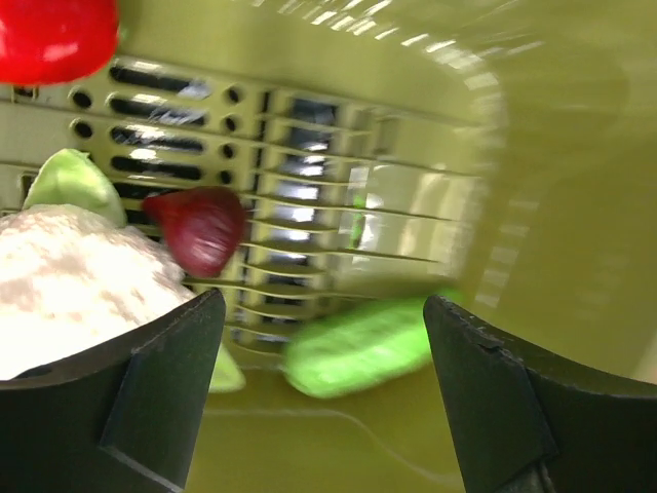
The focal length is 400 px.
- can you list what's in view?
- a slotted bin, a cauliflower-like item, a shiny red item, a small dark red item, a green item, gripper fingers
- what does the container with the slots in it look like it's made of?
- plastic, by the look of it
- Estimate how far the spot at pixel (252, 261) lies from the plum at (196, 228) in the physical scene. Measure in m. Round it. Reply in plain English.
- Roughly 0.07 meters in a straight line.
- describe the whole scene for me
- the camera looks down into a yellow-green bin with a slotted bottom, and two dark gripper fingers poke in from the lower edge. a white cauliflower-like item sits on the left with a small dark red item beside it, and part of a shiny red item shows at the top left. a blurry bright green item lies near the bottom, between the fingers.
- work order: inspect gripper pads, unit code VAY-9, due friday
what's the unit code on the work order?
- VAY-9
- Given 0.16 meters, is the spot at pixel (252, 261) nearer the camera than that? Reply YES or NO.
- NO.
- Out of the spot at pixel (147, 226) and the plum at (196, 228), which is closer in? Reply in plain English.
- The plum at (196, 228) is closest.
